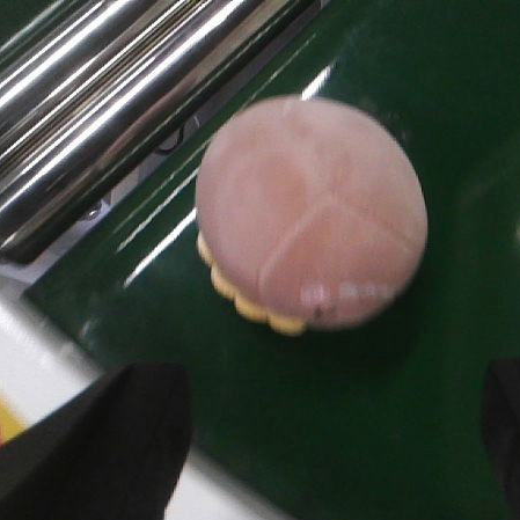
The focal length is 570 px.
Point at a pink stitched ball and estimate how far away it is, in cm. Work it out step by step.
Pixel: (312, 214)
Edges: (298, 97), (323, 328)
Size in the image = √((323 - 298)² + (328 - 97)²) = 232 px
Real size ≈ 8.9 cm
Depth = focal length × real size / size in the image = 570 × 8.9 / 232 = 21.9 cm
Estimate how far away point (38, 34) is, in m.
0.297
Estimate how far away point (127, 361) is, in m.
0.255
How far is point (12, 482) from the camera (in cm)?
7.1
